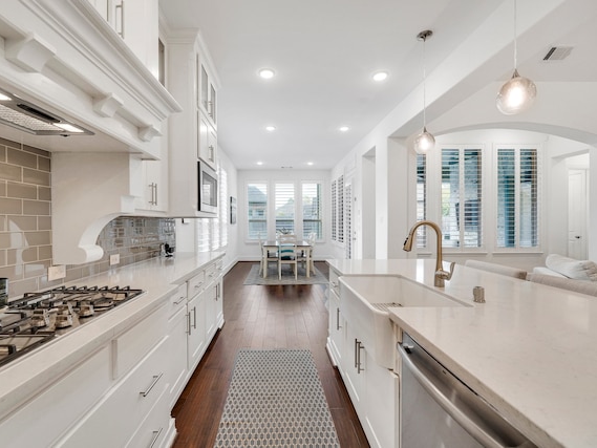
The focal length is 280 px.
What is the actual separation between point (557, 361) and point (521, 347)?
0.08 m

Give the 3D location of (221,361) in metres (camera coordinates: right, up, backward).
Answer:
(-0.68, -1.21, -2.39)

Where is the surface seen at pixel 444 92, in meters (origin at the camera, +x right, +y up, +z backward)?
(1.42, 1.28, -2.78)

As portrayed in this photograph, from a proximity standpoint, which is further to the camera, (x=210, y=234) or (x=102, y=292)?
(x=210, y=234)

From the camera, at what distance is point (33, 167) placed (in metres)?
1.26

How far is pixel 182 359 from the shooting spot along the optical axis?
6.01 feet

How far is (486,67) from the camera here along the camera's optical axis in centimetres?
233

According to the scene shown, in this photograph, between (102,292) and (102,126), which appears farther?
(102,292)

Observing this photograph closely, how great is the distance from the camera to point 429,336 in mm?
870

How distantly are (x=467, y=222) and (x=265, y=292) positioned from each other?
3861 millimetres

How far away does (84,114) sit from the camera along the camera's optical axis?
0.95 m

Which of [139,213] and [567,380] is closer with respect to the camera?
[567,380]

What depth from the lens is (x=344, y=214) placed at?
7073mm

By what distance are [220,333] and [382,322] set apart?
2357 millimetres

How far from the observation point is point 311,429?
1.64m

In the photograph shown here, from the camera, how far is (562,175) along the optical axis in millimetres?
5224

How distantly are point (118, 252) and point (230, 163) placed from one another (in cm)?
525

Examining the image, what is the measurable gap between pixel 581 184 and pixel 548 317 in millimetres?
6812

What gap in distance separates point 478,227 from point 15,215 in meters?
6.08

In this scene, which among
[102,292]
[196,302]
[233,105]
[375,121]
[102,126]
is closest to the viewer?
[102,126]

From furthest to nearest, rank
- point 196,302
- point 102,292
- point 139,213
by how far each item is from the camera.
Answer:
point 196,302
point 139,213
point 102,292

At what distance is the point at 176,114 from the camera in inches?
89.8

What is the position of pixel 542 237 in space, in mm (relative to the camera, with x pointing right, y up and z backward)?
(4421, -250, -5249)
